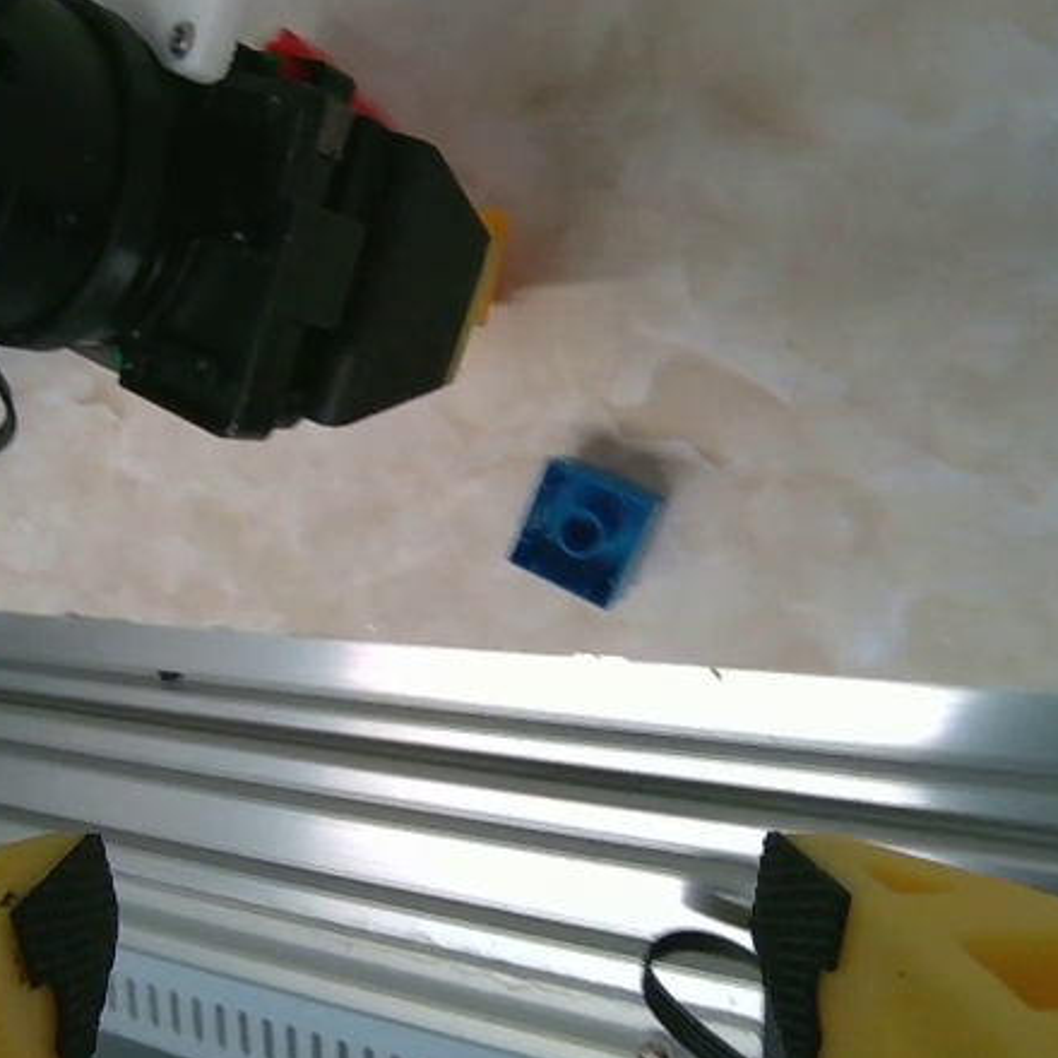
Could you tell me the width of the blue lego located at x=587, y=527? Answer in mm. 33
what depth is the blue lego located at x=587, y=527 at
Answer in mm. 258
